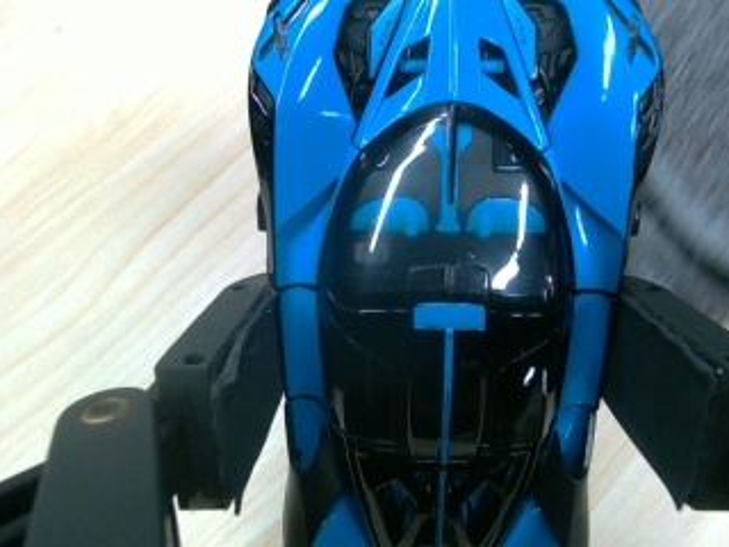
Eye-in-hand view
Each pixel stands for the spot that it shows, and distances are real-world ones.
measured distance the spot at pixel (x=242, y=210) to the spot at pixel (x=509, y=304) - 0.14 m
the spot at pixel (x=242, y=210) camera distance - 0.19 m
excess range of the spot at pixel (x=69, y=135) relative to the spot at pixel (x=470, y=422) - 0.12 m
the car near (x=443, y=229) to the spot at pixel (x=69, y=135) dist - 0.18 m
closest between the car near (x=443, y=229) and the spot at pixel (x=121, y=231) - the car near (x=443, y=229)
